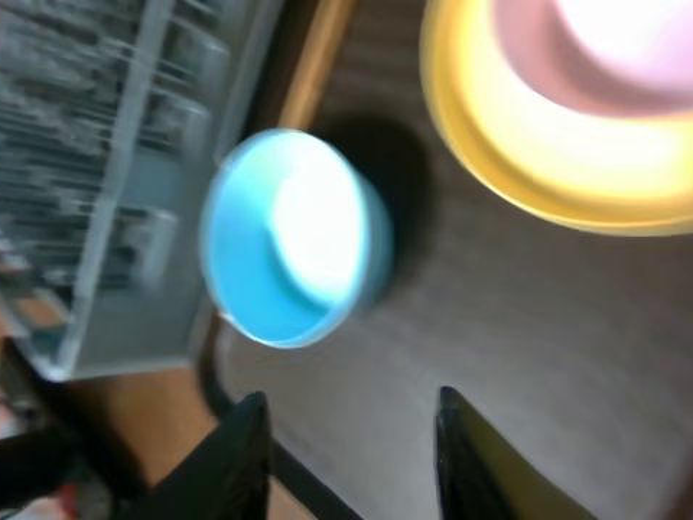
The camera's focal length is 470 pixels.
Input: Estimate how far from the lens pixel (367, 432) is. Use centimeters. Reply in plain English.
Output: The z-distance from the camera to pixel (367, 432) is 28.1 centimetres.
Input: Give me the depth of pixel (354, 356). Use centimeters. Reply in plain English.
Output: Pixel (354, 356) has a depth from the camera of 28.8 centimetres.
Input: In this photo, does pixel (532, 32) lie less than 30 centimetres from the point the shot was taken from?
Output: yes
